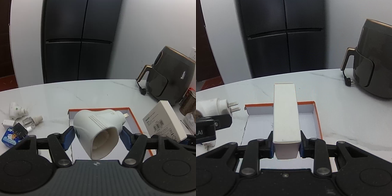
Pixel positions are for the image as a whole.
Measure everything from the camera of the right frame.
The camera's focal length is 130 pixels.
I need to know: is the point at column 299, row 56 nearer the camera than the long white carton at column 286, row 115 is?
no

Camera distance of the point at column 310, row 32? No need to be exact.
122 centimeters

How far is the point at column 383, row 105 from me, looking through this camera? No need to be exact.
43 centimeters

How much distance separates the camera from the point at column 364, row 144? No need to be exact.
32 centimeters

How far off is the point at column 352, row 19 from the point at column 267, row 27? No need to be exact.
79 centimeters

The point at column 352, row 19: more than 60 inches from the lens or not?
no

